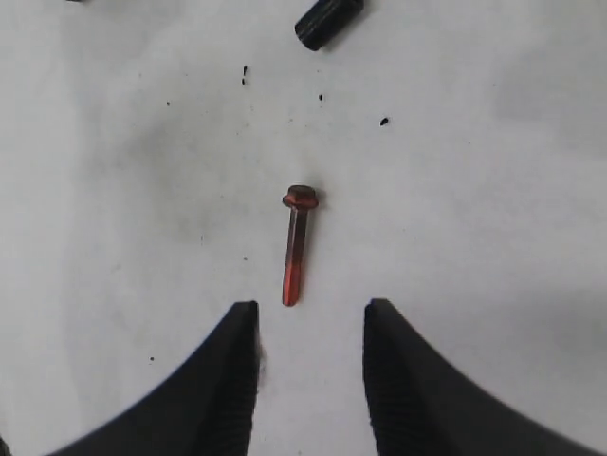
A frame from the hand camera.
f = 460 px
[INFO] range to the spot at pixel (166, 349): 37.5 cm
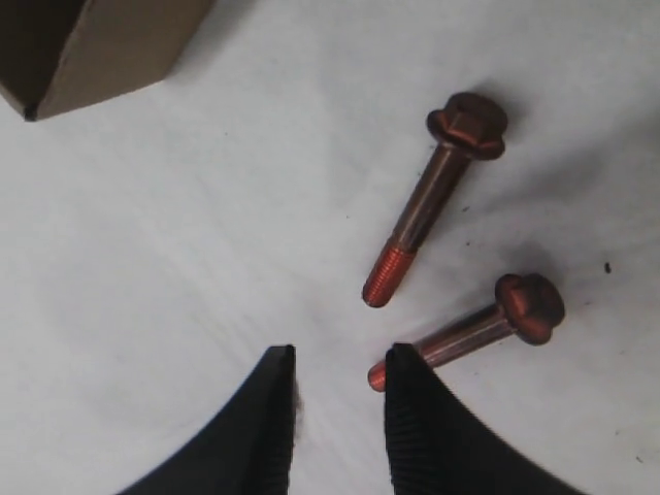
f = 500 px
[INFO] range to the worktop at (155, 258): 20.4 cm
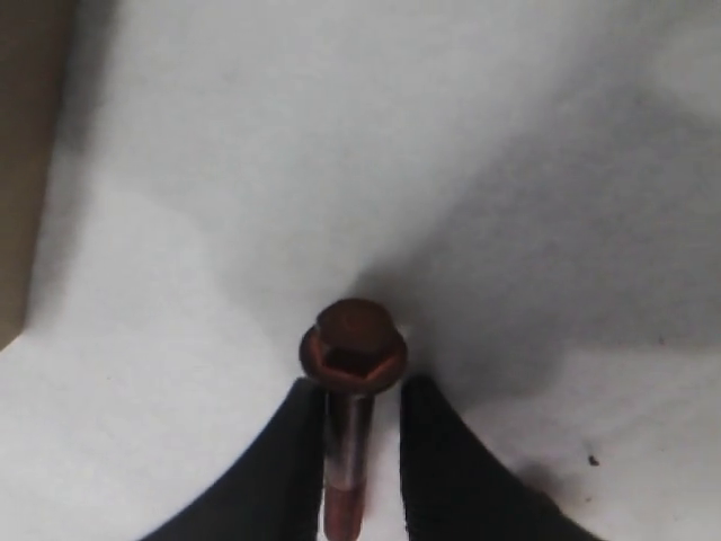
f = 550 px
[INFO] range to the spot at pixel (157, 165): 11.0 cm
